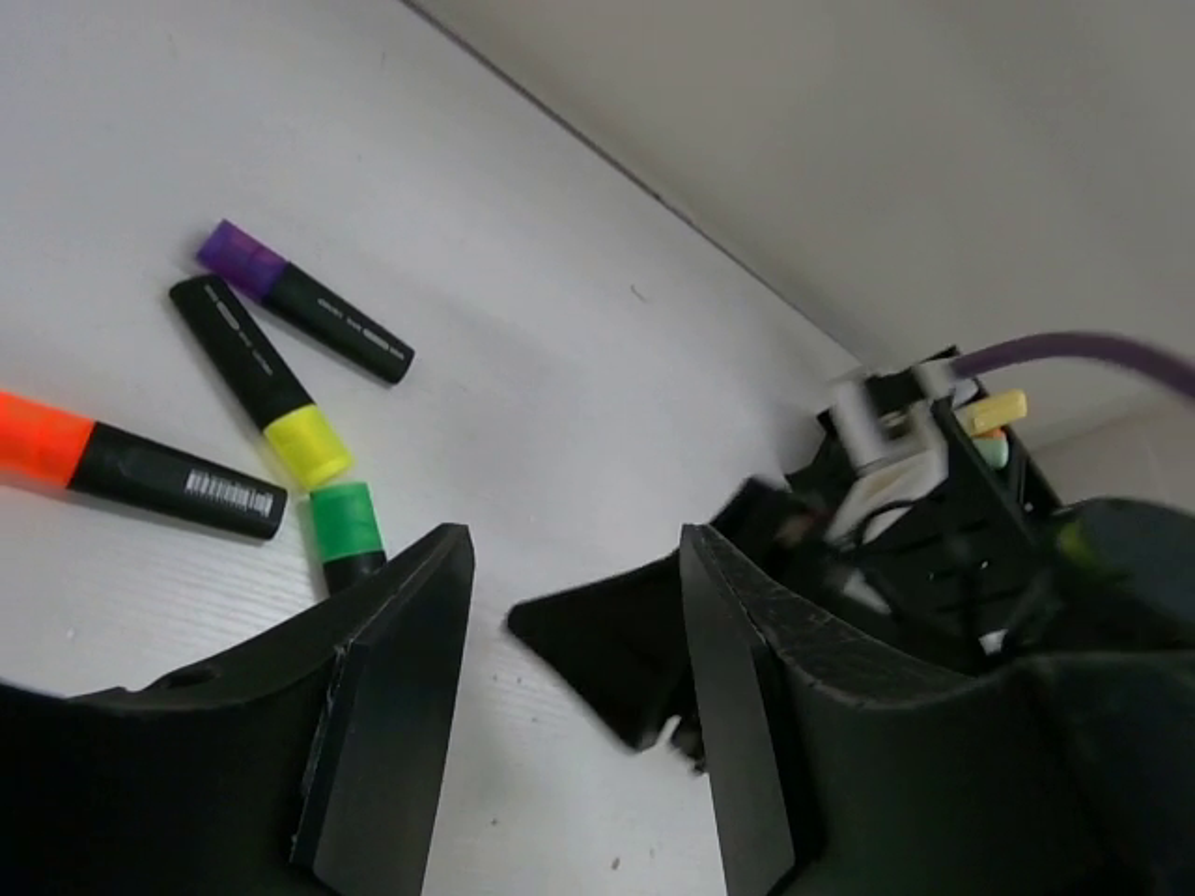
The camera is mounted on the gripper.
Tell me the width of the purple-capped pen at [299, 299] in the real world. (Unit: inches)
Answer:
Probably around 0.9in.
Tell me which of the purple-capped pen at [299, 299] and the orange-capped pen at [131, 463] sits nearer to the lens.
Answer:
the orange-capped pen
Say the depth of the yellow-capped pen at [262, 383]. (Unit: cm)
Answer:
30.7cm or so.
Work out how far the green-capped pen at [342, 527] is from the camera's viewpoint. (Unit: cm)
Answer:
Estimated at 30.6cm.
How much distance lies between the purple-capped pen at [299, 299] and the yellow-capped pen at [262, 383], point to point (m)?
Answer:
It comes to 0.050m.
